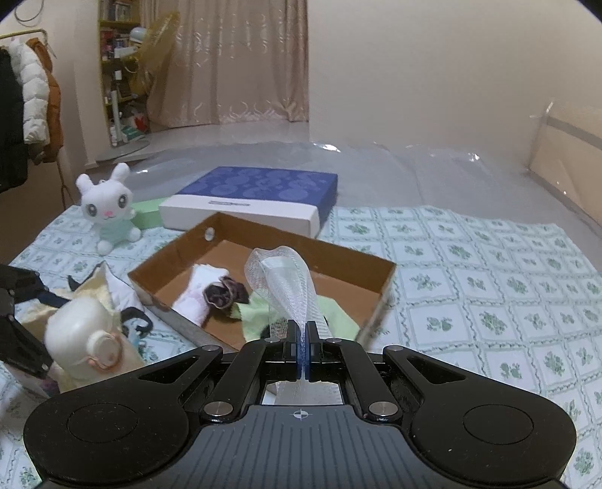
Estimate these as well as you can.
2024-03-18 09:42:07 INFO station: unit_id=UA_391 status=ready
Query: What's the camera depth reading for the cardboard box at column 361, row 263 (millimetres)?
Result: 398 mm
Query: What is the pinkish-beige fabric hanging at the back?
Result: a curtain
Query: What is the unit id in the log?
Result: UA_391
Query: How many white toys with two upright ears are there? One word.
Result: One
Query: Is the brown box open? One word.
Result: Yes
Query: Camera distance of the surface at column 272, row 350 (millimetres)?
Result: 93 mm
